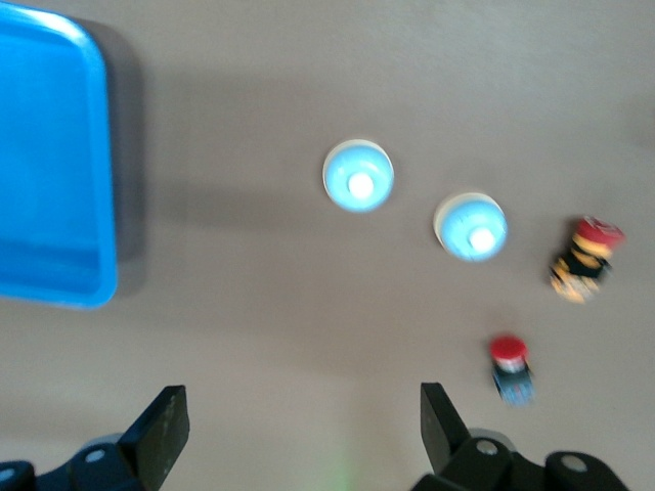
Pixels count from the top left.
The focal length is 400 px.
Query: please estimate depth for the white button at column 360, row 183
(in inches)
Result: Approx. 13.0 in
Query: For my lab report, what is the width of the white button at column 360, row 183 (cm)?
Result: Approx. 2.3 cm
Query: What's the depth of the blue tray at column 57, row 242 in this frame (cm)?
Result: Approx. 39.9 cm
